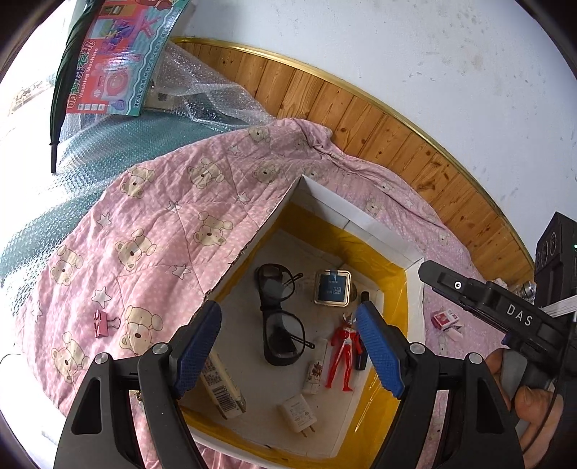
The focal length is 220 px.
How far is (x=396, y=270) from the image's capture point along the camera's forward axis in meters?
0.328

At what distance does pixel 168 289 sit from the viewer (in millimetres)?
250

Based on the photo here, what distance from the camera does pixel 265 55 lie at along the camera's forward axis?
47.3cm

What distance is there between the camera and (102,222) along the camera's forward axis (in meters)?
0.258

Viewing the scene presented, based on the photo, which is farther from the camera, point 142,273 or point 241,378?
point 142,273

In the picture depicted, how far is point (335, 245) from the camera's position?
345 millimetres

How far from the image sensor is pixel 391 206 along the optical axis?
56.9 centimetres

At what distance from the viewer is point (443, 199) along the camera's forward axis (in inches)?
21.84

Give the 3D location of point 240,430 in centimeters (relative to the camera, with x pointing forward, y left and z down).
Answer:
(18.0, 5.5, 21.0)

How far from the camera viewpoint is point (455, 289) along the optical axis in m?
0.126

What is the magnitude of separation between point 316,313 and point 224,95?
0.578 metres

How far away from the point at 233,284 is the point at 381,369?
0.681ft

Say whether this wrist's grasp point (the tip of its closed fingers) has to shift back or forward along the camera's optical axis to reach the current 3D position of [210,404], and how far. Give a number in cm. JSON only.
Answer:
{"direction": "forward", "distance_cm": 5.7}

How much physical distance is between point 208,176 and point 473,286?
0.403 m

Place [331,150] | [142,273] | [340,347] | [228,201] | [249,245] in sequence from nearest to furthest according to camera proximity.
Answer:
[249,245], [142,273], [340,347], [228,201], [331,150]

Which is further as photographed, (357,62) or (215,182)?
(357,62)

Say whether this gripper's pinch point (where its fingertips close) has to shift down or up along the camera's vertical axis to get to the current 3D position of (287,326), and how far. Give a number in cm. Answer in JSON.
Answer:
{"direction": "down", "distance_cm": 7.4}

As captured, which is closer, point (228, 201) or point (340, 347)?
point (340, 347)

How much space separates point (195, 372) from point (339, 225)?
0.920 ft

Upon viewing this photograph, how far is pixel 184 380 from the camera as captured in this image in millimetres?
63

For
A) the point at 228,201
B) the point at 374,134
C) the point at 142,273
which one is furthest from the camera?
the point at 374,134

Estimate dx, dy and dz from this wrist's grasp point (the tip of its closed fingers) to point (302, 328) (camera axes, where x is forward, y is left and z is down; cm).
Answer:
(15.3, -1.9, 7.8)

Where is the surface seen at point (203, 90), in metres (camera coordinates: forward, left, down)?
(0.466, 0.234, -0.422)

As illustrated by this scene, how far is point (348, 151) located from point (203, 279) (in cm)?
53.6

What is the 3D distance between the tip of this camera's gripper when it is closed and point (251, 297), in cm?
16.8

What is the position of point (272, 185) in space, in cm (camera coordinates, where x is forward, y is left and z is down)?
(43.6, 3.2, -12.0)

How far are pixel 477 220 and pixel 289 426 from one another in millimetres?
764
